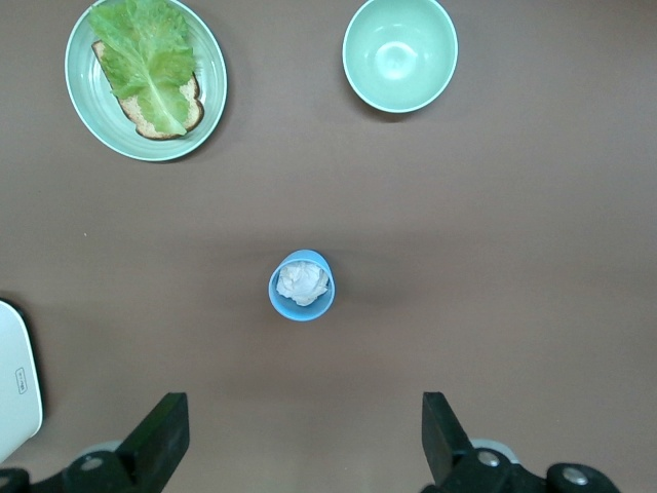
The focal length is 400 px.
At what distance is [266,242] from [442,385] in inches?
13.85

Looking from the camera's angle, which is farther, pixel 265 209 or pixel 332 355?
pixel 332 355

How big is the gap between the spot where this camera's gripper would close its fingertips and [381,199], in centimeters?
41.9

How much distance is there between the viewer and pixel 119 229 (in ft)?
1.834

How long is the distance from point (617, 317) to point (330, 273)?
1.496 feet

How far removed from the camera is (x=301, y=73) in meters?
0.515

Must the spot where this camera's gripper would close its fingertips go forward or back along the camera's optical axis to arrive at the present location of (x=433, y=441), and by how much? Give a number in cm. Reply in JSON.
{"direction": "back", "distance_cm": 3.2}

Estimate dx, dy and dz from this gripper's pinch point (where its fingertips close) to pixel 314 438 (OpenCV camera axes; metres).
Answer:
(-0.017, 0.240, 0.476)

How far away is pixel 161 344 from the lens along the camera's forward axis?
60.0 centimetres

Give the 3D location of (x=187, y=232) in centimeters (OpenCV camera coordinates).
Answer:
(-20.4, -2.6, 56.1)

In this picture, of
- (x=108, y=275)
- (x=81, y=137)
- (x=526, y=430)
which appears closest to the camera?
(x=81, y=137)

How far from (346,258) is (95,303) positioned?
0.376 meters

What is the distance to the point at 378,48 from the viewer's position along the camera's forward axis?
500 millimetres

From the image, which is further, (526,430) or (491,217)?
(526,430)

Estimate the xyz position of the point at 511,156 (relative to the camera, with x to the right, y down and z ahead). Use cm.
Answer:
(24.7, -12.9, 54.2)

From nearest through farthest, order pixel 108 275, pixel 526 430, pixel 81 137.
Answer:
pixel 81 137 < pixel 108 275 < pixel 526 430

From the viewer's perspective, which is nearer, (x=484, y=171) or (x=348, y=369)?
(x=484, y=171)

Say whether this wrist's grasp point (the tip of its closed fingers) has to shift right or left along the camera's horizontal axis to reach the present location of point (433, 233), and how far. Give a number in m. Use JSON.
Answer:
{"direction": "right", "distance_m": 0.155}

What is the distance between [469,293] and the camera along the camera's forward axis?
1.923ft

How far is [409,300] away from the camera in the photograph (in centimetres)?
58.8

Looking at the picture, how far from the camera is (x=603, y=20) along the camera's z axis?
1.656 feet

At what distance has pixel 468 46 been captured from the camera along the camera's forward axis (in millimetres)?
510

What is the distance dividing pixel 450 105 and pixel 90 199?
50.8cm

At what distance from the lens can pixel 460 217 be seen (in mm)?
560

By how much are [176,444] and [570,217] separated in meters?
0.590

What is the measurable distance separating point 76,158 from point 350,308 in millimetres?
433

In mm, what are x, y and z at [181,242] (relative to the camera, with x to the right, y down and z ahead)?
(-214, -11, 565)
